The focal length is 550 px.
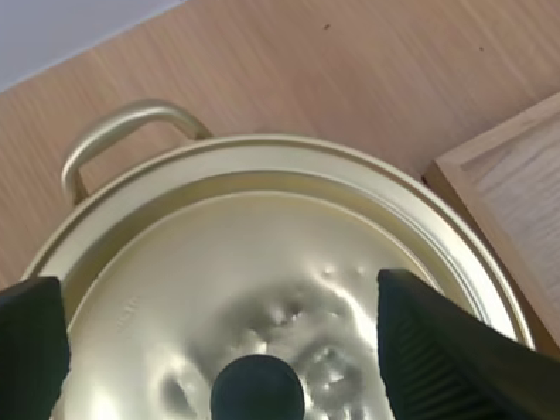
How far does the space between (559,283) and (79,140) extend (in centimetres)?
20.5

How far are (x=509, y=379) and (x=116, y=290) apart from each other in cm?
13.8

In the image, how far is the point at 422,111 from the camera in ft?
0.90

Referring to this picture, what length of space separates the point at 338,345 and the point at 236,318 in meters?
0.03

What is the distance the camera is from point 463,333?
0.288ft

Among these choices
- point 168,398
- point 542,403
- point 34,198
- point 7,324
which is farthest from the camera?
point 34,198

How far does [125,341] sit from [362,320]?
76mm

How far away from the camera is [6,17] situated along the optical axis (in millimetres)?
248

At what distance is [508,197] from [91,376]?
190mm

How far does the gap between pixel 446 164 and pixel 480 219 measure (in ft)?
0.09

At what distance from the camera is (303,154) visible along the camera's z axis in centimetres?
18.7

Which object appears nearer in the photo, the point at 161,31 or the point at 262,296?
the point at 262,296

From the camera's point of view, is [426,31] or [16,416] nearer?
[16,416]

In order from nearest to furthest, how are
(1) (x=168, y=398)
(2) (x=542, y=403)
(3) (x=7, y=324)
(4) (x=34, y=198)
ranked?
(2) (x=542, y=403) → (3) (x=7, y=324) → (1) (x=168, y=398) → (4) (x=34, y=198)

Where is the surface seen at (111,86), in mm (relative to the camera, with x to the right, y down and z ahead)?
(-89, -65, 286)

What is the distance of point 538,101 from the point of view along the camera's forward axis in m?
0.27

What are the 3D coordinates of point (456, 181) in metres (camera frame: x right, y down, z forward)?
(0.077, -0.013, 0.239)

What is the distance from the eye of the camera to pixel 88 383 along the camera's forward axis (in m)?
0.18

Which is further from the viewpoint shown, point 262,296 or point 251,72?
point 251,72

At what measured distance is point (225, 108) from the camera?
0.920ft

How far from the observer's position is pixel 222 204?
0.19 m

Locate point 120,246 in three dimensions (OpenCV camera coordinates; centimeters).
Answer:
(-5.2, 1.2, 18.2)

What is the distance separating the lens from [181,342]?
6.92 inches
